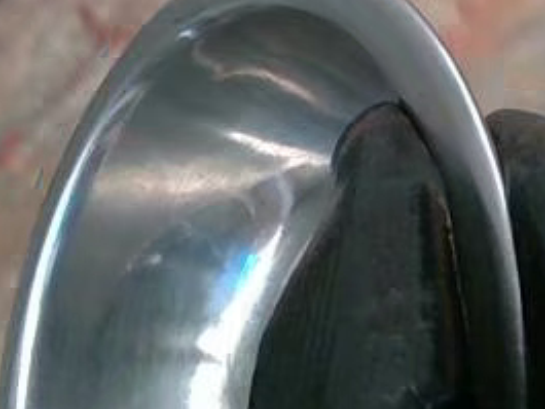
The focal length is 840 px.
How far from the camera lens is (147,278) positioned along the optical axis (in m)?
0.159

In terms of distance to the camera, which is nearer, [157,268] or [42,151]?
[157,268]

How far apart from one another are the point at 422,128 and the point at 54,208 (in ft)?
0.300

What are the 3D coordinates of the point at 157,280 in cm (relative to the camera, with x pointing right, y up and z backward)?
(-2.1, -1.3, -15.9)

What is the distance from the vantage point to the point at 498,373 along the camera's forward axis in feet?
0.233

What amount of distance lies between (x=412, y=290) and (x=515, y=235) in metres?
0.015

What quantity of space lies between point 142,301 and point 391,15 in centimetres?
8.5

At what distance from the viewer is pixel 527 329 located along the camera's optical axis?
71 millimetres

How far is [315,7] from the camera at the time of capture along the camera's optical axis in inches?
4.21

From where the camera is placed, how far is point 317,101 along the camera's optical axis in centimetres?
13.5

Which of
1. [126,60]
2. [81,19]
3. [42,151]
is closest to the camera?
[126,60]

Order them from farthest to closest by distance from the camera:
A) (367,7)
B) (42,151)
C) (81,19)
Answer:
(81,19)
(42,151)
(367,7)

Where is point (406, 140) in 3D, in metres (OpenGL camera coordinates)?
(0.013, 0.006, -0.082)

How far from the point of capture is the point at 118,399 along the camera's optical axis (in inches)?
6.19

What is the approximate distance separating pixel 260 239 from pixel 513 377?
0.087m

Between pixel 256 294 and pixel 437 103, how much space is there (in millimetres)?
79

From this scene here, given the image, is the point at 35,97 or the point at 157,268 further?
the point at 35,97

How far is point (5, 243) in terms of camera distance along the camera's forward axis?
20.94 inches

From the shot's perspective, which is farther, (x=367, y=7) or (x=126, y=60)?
(x=126, y=60)

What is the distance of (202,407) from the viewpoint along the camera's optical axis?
0.157 meters

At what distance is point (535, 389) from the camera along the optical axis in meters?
0.069

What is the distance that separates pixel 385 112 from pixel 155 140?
0.072m

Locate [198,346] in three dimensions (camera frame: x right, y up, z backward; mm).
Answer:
(-13, -25, -159)
